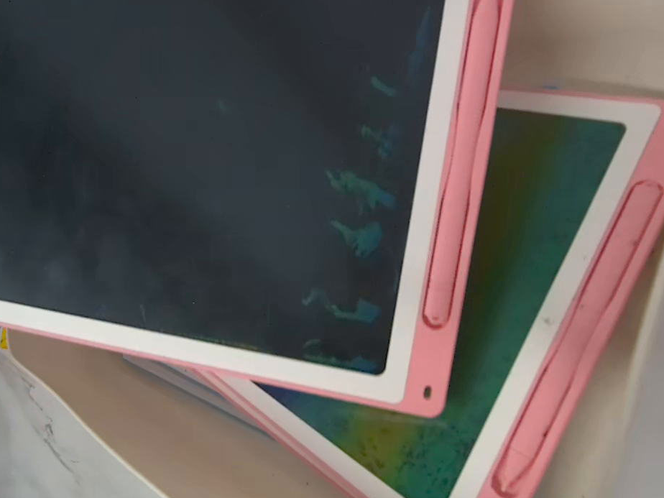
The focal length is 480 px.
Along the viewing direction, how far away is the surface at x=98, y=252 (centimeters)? 19.3
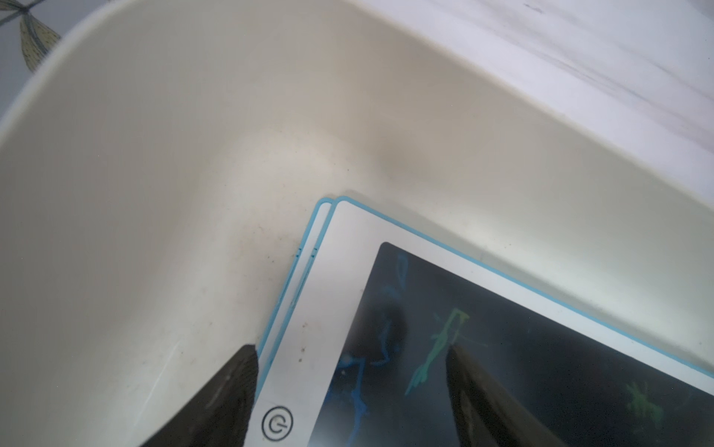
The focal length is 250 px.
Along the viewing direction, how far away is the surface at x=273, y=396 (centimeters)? 11.6
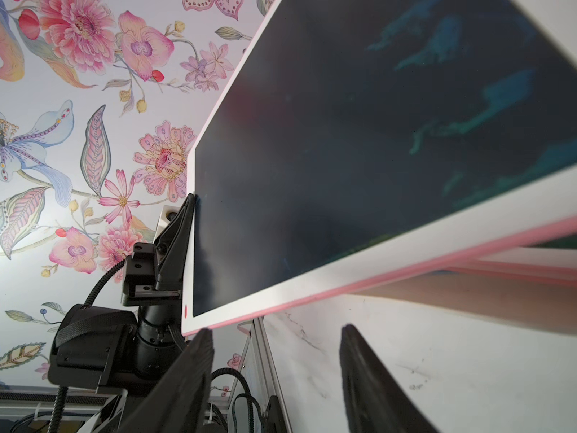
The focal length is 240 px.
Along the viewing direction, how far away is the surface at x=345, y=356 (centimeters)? 8.6
